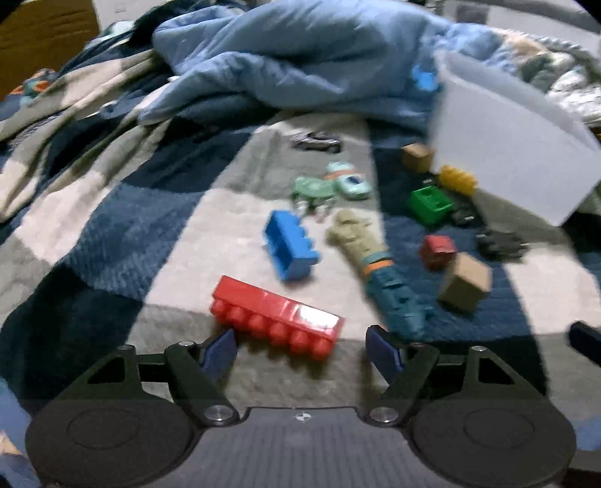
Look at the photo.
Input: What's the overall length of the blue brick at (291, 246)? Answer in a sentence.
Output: A ruler laid along the blue brick at (291, 246) would read about 5.3 centimetres.
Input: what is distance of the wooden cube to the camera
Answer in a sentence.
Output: The scene depth at the wooden cube is 17.0 centimetres.
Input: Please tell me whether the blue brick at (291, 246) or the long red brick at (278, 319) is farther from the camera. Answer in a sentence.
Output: Between the blue brick at (291, 246) and the long red brick at (278, 319), the greater distance from the camera belongs to the blue brick.
